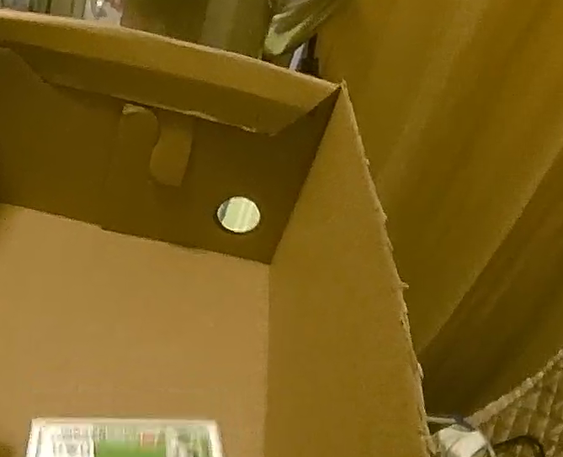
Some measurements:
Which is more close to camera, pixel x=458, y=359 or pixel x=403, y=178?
Pixel x=403, y=178.

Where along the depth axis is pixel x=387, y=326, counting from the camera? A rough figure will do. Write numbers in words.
Twenty centimetres.

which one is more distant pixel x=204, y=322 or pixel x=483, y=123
Pixel x=483, y=123.

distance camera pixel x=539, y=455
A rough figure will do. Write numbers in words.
Seventy centimetres.

